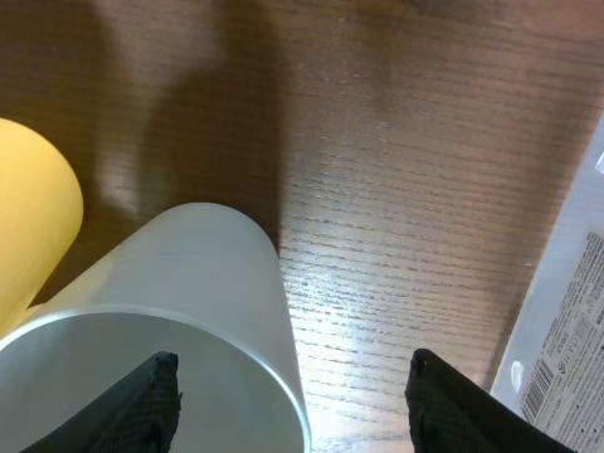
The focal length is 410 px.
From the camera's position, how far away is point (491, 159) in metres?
0.151

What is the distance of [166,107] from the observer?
0.139 metres

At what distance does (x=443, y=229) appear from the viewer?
0.162 m

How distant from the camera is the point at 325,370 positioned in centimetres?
19.0

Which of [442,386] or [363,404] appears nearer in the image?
[442,386]

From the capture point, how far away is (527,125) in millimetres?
146

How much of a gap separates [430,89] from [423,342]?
0.109 metres

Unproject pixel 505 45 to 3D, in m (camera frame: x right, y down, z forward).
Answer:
(0.066, -0.059, 0.135)

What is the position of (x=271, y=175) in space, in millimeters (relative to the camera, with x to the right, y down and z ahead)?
(-12, -19, 150)

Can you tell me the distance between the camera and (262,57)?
0.133m

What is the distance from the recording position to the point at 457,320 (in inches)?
7.10

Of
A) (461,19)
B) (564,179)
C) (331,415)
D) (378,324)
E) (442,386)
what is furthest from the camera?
(331,415)

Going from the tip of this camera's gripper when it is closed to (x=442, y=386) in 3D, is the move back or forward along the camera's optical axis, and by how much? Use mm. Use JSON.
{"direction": "back", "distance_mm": 20}

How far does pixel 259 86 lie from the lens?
0.137 metres

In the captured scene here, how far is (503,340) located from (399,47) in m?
0.135

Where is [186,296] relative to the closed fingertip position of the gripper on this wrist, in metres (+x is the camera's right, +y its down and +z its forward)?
(-0.017, -0.020, -0.016)

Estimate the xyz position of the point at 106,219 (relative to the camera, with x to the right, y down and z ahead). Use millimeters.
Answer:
(-76, -3, 155)

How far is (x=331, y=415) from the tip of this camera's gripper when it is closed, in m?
0.124

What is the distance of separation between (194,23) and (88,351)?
0.107m

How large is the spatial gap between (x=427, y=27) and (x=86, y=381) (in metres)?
0.151

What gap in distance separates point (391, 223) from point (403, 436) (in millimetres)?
120

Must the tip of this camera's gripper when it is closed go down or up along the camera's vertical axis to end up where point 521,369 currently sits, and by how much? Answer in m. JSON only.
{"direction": "down", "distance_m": 0.025}

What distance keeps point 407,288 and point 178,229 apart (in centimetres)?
10.1

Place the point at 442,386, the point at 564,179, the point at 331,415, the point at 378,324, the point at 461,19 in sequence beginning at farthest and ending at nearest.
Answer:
the point at 331,415 > the point at 378,324 > the point at 564,179 > the point at 461,19 > the point at 442,386

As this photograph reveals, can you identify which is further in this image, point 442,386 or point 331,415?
point 331,415

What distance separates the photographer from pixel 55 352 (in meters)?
0.106
